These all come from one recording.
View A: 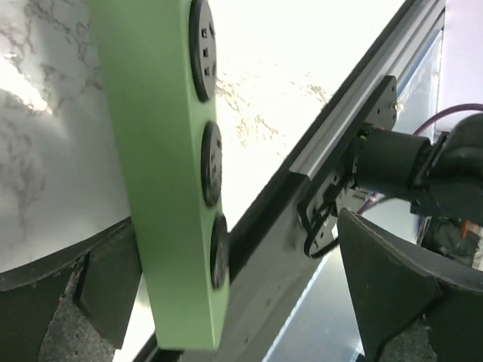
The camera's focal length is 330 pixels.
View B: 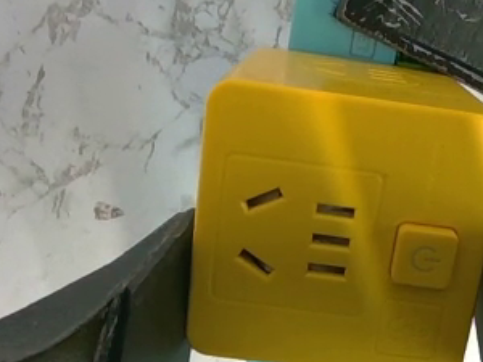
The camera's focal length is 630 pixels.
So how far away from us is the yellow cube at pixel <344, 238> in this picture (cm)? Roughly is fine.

12

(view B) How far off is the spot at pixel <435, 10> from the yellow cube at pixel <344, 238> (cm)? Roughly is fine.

7

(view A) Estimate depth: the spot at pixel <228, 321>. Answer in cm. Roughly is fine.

24

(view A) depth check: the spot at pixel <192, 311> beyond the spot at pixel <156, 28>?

Yes

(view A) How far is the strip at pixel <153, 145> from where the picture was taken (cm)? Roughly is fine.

11

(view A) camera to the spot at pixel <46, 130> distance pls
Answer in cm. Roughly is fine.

12

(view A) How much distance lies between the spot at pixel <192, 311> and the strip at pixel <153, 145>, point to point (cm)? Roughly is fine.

7

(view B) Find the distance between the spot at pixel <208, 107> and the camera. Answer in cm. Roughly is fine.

12

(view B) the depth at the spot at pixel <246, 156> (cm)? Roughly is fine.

12

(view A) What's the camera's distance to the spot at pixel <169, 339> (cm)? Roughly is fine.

15

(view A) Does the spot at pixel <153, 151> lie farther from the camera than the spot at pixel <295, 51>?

No

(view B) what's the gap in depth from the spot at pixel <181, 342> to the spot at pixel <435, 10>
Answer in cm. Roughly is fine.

3

